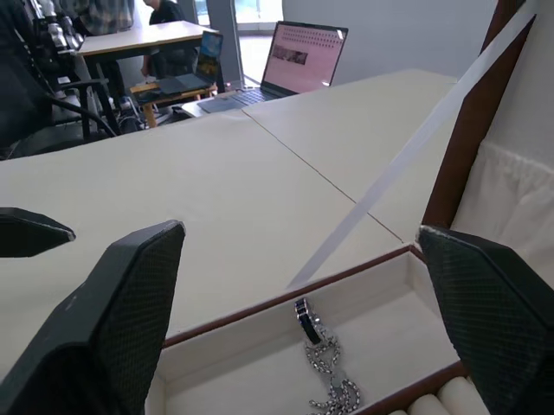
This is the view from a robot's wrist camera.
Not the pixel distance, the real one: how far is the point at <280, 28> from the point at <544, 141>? My estimate is 114.7 cm.
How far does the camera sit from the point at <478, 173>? 18.1 cm or so.
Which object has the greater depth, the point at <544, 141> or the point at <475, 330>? I'd go with the point at <544, 141>.
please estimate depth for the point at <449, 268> 8.7 cm, roughly.
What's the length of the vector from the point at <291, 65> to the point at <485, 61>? ~104.3 cm
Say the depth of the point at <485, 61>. Depth: 14.3 cm.
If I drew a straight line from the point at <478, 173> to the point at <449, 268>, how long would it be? About 12.0 cm, straight-line.
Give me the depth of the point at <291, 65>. The camera is 110.3 cm from the point at <291, 65>.
